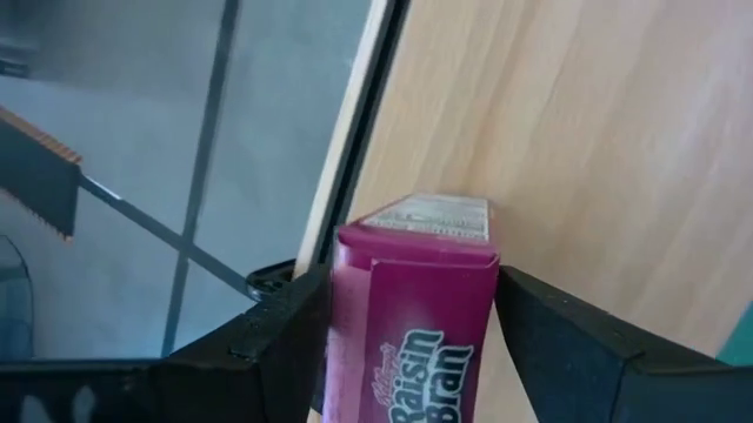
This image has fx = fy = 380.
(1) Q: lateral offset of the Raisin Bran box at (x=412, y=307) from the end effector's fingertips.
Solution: Left by 0.002 metres.
